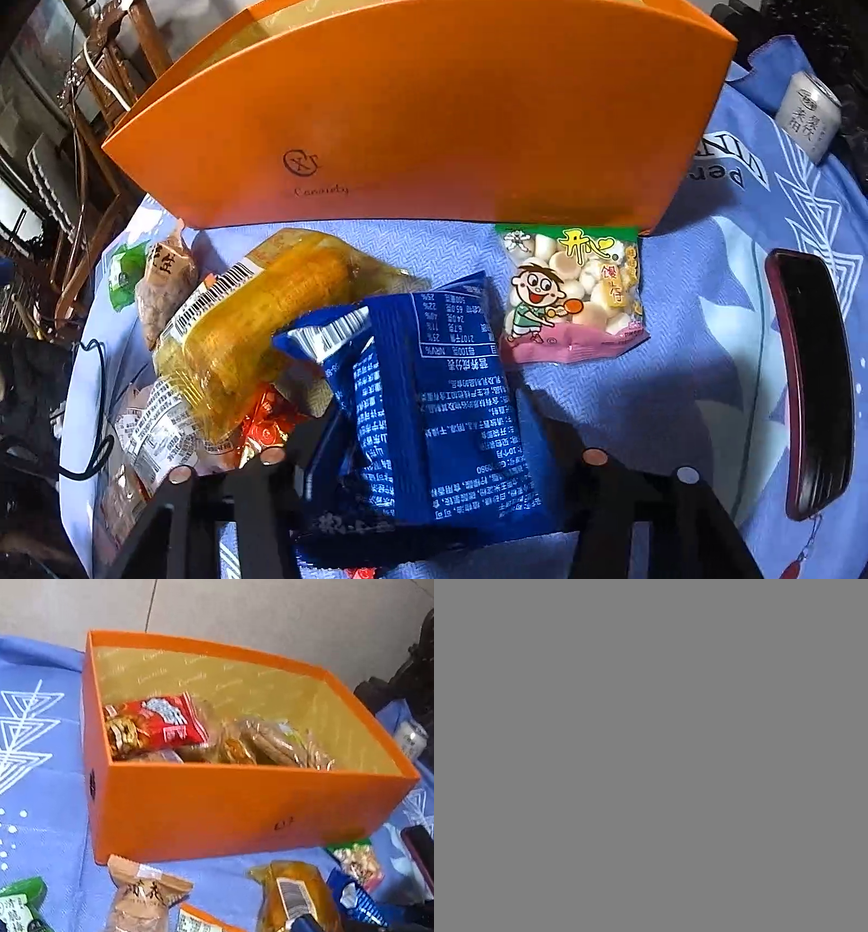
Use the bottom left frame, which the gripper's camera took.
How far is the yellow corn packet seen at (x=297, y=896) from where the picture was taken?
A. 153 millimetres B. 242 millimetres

B

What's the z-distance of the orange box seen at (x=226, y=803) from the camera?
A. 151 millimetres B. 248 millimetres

B

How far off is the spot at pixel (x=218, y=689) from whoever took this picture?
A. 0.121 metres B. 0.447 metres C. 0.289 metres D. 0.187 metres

B

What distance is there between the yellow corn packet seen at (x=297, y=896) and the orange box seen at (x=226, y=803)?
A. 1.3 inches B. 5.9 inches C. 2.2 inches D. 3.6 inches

D

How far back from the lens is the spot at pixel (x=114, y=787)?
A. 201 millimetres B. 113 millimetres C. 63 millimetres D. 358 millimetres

A

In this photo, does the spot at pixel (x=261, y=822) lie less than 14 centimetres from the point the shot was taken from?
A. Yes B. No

B

